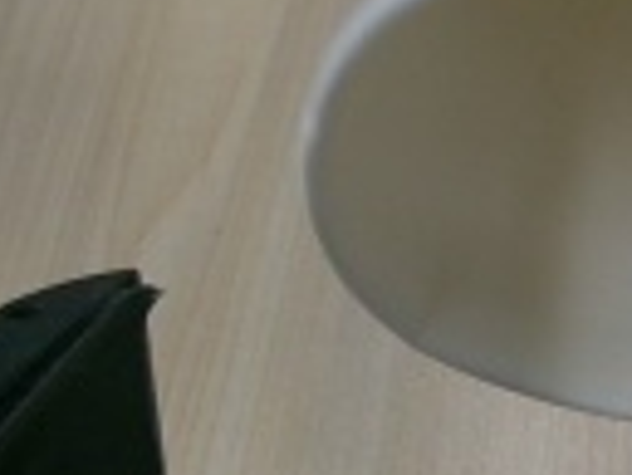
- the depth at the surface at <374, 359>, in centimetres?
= 20.3
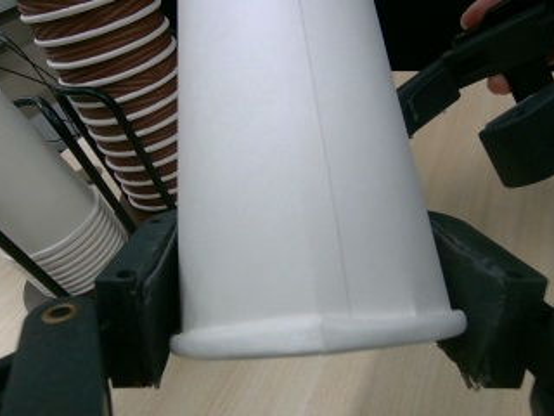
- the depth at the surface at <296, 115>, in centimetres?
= 7.1
